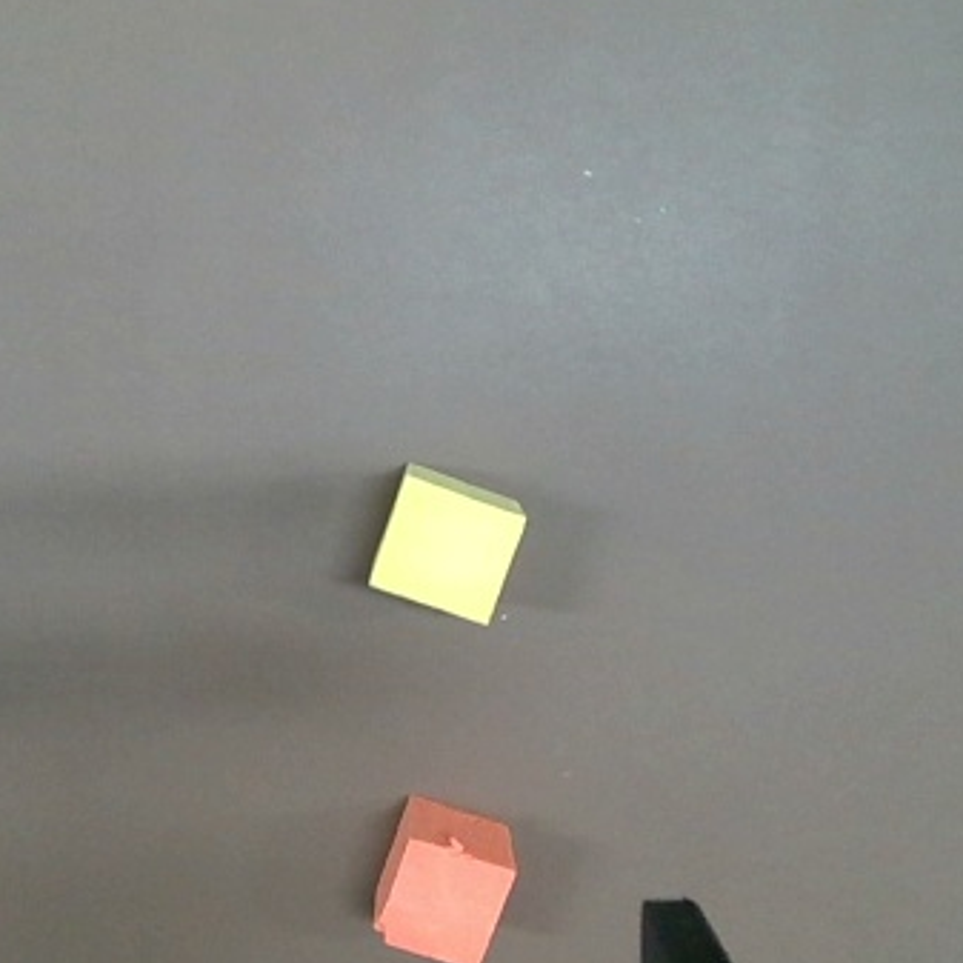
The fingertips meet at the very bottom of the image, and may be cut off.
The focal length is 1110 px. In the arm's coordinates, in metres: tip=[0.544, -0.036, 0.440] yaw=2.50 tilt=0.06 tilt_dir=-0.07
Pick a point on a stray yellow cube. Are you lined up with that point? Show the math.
Stray yellow cube: pixel (452, 532)
Going straight down, the gripper lands at: (401, 522)
Gap right in the image ≈ 0.025 m
Gap up in the image ≈ -0.005 m
Image right, in the arm's axes = (cos(yaw), sin(yaw)) = (cos(2.50), sin(2.50)) = (-0.801, 0.598)
Image up, in the arm's axes = (-sin(yaw), cos(yaw)) = (-0.598, -0.801)
Move = gap right × image right + gap up × image up = 0.025 × (-0.801, 0.598) + (-0.005) × (-0.598, -0.801) = (-0.017, 0.019) m
New position = tip + move = (0.544, -0.036) + (-0.017, 0.019) = (0.527, -0.017) m
Length of the move = √((-0.017)² + 0.019²) = 0.025 m
Lined up (within 0.02 m)? 0.025 ≥ 0.02, so no
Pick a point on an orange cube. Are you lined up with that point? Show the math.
Orange cube: pixel (452, 870)
Going straight down, the gripper lands at: (401, 522)
Gap right in the image ≈ 0.024 m
Gap up in the image ≈ -0.181 m
Image right, in the arm's axes = (cos(yaw), sin(yaw)) = (cos(2.50), sin(2.50)) = (-0.801, 0.598)
Image up, in the arm's axes = (-sin(yaw), cos(yaw)) = (-0.598, -0.801)
Move = gap right × image right + gap up × image up = 0.024 × (-0.801, 0.598) + (-0.181) × (-0.598, -0.801) = (0.089, 0.159) m
New position = tip + move = (0.544, -0.036) + (0.089, 0.159) = (0.633, 0.123) m
Length of the move = √(0.089² + 0.159²) = 0.182 m
Lined up (within 0.02 m)? 0.182 ≥ 0.02, so no
